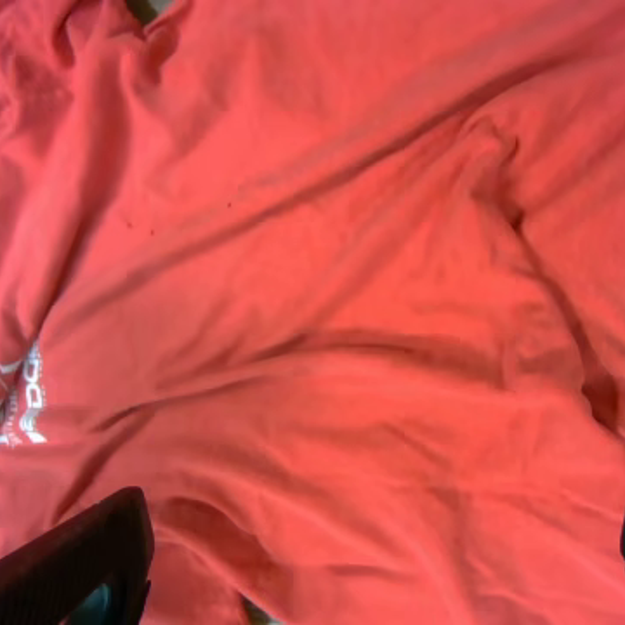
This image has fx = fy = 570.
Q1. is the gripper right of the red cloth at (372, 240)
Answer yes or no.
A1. yes

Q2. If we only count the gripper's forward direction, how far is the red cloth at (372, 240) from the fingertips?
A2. About 9.2 inches, forward only.

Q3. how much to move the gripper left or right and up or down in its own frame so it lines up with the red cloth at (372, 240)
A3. Move 0.7 inches left and 1.0 inches down.

